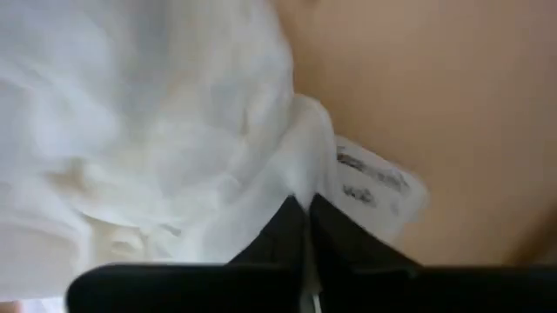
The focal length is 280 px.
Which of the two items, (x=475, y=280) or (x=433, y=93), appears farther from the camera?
(x=433, y=93)

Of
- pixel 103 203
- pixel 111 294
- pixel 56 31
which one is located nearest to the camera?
pixel 111 294

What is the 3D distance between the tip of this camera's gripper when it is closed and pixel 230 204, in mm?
31

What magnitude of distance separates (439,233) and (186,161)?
12.2 centimetres

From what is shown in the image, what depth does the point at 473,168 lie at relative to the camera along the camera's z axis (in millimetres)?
123

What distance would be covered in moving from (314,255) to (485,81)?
9.6 cm

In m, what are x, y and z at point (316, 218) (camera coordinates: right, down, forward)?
(0.011, 0.018, 0.085)

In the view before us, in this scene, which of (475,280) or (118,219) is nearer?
(475,280)

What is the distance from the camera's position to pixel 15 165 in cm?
11.6

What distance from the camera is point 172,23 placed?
0.093 metres

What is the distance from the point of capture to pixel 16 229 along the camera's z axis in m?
0.130

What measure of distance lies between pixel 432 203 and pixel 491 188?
0.025 m

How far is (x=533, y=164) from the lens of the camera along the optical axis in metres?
0.119

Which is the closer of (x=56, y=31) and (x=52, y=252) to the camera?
(x=56, y=31)

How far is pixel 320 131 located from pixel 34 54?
0.330ft

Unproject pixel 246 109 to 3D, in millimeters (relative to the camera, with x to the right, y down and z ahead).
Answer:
(-13, -18, 103)

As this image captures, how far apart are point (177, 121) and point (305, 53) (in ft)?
0.193

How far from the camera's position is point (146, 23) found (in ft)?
0.299

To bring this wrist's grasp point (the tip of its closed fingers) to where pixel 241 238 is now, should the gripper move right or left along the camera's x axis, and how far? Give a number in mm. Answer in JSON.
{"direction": "left", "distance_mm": 26}

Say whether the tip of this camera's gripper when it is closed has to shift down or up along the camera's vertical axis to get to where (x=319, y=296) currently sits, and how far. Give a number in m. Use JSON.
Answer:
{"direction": "down", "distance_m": 0.023}

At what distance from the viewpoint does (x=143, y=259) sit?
0.142 meters

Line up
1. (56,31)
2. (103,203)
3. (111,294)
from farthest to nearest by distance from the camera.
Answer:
(103,203) > (56,31) > (111,294)

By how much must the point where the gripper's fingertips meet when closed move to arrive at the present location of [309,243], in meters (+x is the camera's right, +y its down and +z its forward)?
(-0.001, 0.009, -0.017)

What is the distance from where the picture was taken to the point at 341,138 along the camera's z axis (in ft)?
0.415

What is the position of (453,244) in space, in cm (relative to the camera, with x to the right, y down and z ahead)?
(8.5, 4.2, 13.8)

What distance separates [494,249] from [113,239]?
0.613 feet

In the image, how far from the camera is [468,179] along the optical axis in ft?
0.411
